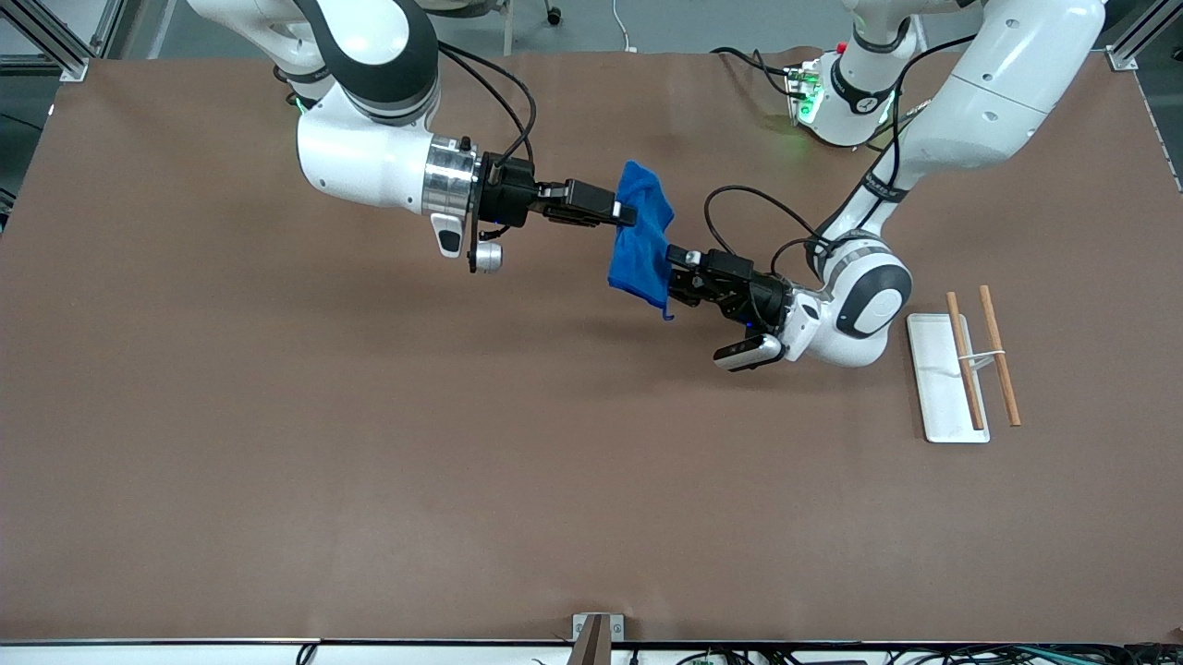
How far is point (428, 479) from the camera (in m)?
1.055
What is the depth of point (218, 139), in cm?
132.3
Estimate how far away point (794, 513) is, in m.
1.023
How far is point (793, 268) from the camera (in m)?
1.183
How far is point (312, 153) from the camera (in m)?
0.590
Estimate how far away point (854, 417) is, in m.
1.081
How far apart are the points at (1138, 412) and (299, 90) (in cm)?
163.9
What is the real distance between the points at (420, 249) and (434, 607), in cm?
66.4
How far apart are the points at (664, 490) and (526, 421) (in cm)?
27.5
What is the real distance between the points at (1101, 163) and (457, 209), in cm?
138.3
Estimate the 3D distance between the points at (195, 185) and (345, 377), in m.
0.572
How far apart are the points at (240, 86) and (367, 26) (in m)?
1.098
